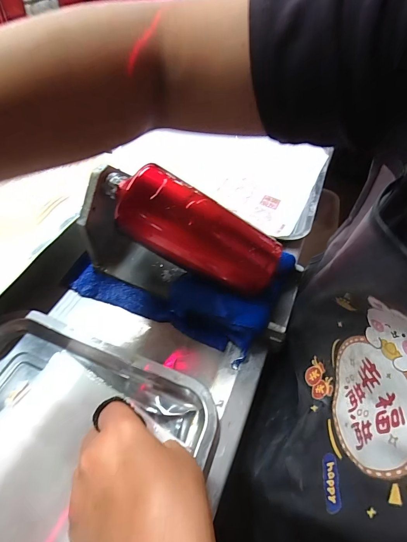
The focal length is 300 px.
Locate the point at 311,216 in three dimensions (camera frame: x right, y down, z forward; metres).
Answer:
(0.165, -0.083, 0.453)

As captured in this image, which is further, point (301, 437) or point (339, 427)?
point (301, 437)

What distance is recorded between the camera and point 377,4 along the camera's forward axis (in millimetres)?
147

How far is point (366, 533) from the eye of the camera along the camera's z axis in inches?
6.76

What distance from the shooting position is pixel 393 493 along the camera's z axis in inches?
6.69

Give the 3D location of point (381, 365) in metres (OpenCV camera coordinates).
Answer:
(0.115, 0.061, 0.193)

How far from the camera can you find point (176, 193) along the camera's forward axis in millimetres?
288

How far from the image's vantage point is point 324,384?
253 millimetres

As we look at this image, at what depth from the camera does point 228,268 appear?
306 millimetres

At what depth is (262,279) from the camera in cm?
30.3

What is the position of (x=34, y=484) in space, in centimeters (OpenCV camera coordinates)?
(-14.3, 18.1, 25.1)

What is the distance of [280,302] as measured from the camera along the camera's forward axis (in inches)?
14.39

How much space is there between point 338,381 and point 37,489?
0.266 metres

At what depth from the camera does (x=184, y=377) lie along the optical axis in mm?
295

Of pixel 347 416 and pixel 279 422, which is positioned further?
pixel 279 422

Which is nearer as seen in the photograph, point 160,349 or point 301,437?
point 301,437

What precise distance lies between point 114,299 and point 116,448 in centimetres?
20.7

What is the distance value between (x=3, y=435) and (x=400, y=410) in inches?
12.60

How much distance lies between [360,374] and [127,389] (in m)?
0.212

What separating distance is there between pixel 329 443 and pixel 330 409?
0.024 metres

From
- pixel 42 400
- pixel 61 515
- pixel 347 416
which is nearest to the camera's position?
pixel 347 416

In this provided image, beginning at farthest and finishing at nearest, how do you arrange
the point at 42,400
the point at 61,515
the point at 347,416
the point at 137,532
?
the point at 42,400, the point at 61,515, the point at 347,416, the point at 137,532

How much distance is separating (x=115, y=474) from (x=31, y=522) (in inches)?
5.52
